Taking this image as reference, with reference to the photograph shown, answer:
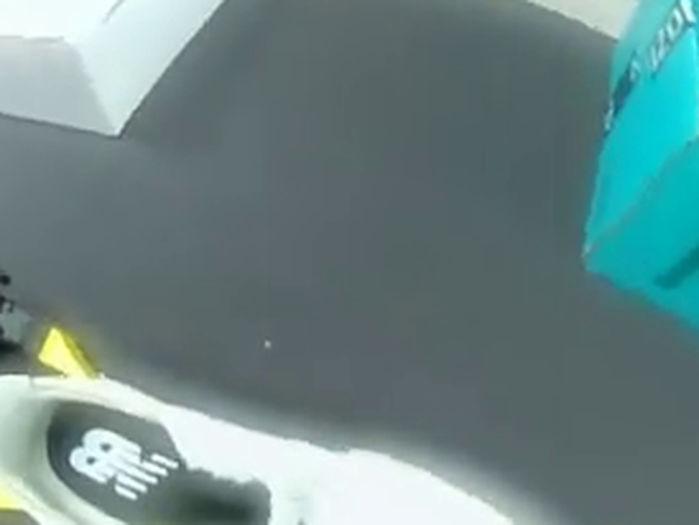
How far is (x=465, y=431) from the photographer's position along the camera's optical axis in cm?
31.0

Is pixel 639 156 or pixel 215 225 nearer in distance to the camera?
pixel 639 156

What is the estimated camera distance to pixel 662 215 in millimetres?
289

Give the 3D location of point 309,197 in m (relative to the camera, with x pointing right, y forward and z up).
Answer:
(-0.028, 0.377, 0.046)

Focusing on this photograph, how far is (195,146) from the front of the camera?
39.4 cm

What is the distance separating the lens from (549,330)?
1.123 feet

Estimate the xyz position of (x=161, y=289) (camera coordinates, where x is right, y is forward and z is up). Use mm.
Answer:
(-124, 341, -15)

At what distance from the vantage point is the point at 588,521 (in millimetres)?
286

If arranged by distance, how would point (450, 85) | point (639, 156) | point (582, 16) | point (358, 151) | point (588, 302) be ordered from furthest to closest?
point (582, 16) → point (450, 85) → point (358, 151) → point (588, 302) → point (639, 156)

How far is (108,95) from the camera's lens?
368 mm

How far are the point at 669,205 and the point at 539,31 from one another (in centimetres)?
28.6

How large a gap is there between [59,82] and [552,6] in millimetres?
477

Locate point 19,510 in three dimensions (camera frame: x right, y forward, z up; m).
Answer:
(-0.216, 0.271, -0.147)

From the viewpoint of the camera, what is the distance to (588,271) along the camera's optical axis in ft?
1.197

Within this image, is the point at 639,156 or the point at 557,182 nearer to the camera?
the point at 639,156

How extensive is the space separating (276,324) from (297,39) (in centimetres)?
26.7

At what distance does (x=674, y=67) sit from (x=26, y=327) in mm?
426

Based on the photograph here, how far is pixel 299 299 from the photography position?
0.342m

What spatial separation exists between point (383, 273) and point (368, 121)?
0.434ft

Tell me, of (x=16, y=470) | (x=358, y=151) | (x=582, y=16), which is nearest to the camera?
(x=16, y=470)

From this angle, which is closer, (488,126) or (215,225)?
(215,225)

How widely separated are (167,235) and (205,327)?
0.075m

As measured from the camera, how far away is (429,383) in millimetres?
322
